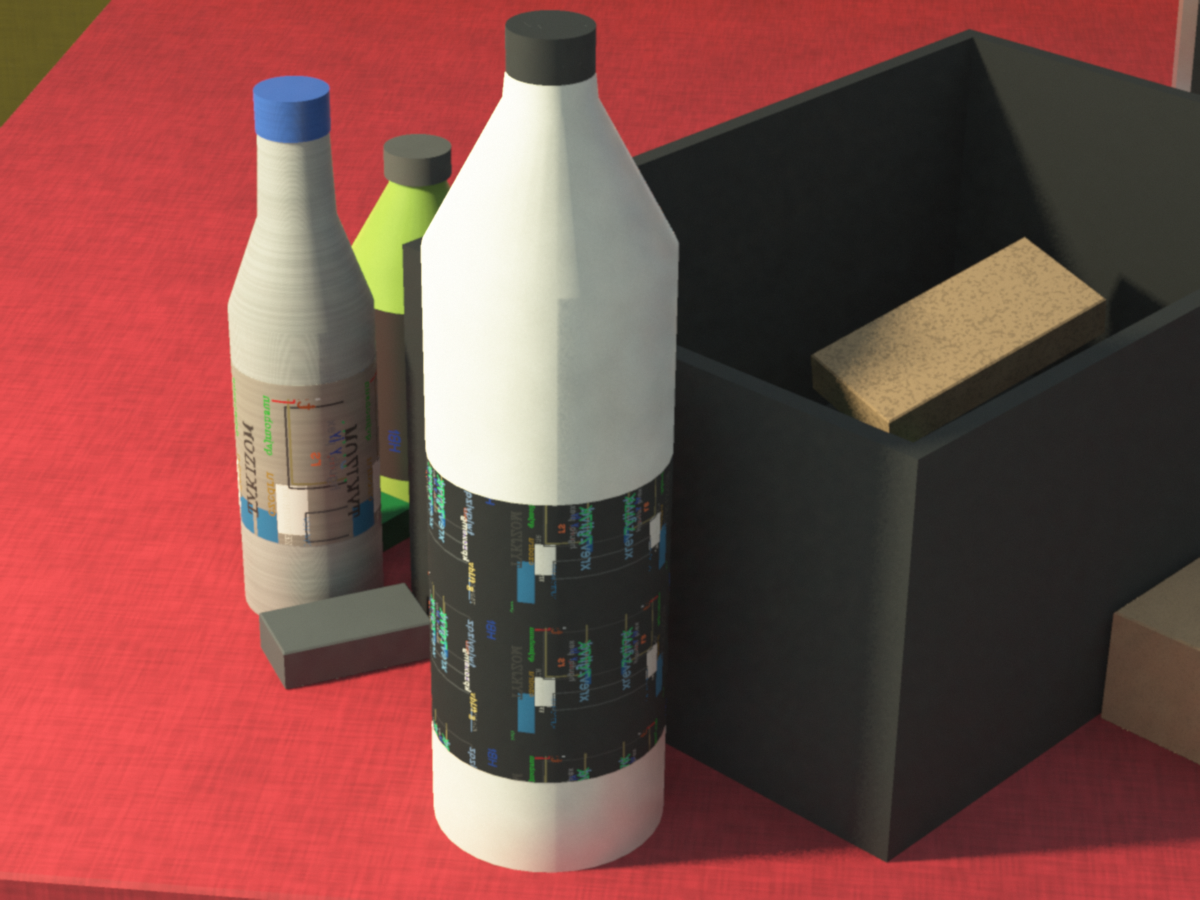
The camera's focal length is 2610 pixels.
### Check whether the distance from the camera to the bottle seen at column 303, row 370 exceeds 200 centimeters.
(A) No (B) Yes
A

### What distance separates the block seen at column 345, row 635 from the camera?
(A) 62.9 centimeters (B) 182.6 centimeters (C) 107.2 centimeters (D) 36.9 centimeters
C

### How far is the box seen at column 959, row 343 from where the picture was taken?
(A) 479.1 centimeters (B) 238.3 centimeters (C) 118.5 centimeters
C

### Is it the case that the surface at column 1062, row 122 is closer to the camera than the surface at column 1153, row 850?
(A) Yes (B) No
B

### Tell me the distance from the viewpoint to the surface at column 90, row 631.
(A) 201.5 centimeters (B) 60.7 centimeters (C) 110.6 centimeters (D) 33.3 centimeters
C

